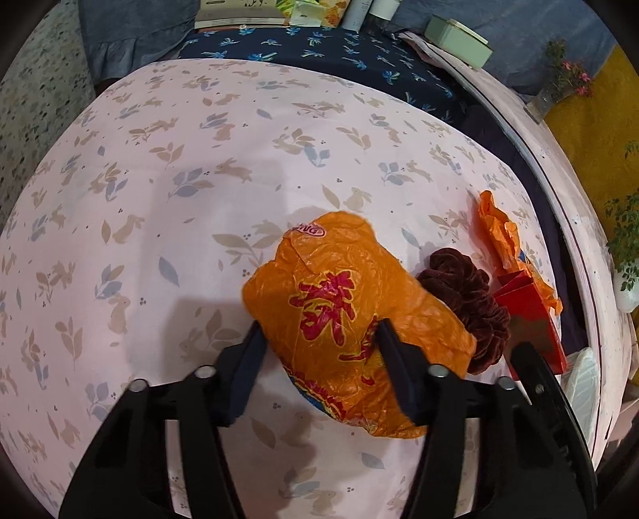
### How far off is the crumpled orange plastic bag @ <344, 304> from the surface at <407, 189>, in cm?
13.7 centimeters

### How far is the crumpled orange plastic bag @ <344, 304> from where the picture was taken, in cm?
10.0 centimeters

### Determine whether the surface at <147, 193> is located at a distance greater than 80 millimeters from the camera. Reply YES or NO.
YES

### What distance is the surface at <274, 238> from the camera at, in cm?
14.5 centimeters

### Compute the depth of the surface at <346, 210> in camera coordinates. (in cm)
16.8 centimeters

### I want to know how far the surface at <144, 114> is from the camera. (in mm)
168 millimeters

